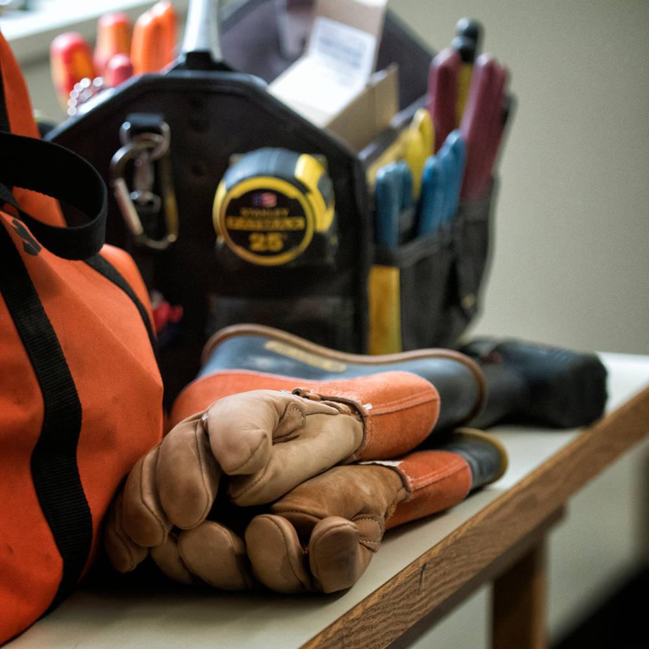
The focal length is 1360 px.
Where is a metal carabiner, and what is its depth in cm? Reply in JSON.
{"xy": [139, 193], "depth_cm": 99.4}
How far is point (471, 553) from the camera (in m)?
0.877
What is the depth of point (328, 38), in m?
1.192
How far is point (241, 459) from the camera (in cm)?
69.9
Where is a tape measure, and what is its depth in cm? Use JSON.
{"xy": [273, 206], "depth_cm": 92.3}
